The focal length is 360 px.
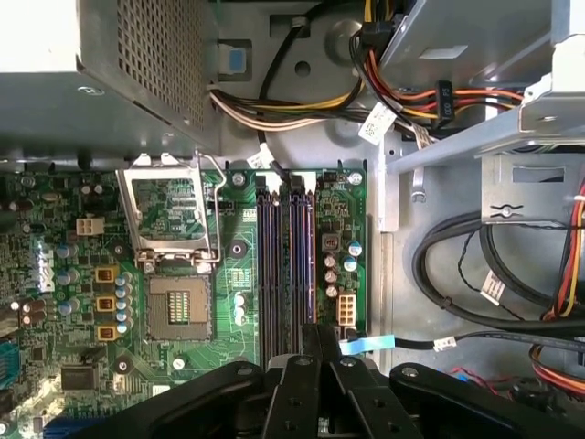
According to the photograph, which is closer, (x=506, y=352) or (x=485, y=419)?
(x=485, y=419)

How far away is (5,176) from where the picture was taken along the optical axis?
0.223 metres

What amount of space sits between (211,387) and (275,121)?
0.544ft

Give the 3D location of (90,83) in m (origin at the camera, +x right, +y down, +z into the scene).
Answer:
(-0.051, -0.035, 0.090)

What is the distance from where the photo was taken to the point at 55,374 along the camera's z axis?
0.232 meters

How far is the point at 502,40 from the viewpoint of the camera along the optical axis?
0.152m

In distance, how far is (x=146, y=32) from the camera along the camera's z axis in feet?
0.387

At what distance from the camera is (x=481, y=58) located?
17.1cm

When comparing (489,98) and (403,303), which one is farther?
(403,303)

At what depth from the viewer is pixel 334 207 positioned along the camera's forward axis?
8.87 inches

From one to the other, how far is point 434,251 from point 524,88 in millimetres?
110

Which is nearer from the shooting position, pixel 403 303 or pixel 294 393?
pixel 294 393

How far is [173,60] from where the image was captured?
145 millimetres

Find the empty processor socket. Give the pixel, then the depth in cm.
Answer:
(178,306), 22.8 cm

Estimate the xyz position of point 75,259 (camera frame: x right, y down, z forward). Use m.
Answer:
(-0.138, 0.023, 0.227)

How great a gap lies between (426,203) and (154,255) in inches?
6.95

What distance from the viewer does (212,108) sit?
0.215 m

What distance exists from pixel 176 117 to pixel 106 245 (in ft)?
0.390
